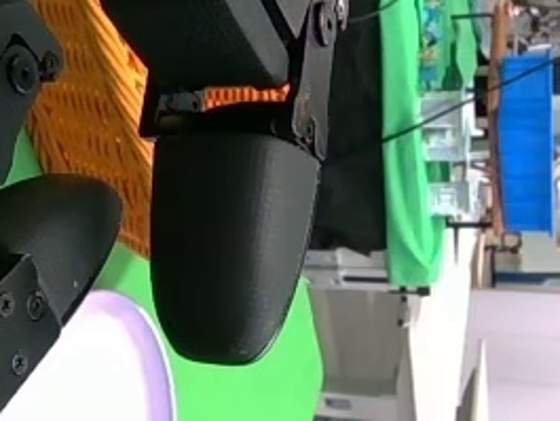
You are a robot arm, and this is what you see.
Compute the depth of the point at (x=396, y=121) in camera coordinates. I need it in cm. 110.0 cm.
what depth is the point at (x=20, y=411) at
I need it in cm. 39.8 cm.
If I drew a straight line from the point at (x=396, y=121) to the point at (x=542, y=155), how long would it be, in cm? 24.1 cm.
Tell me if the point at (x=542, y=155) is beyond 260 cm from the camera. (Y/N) N.
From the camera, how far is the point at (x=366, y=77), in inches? 42.1 in.
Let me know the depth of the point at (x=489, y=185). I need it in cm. 127.7 cm.
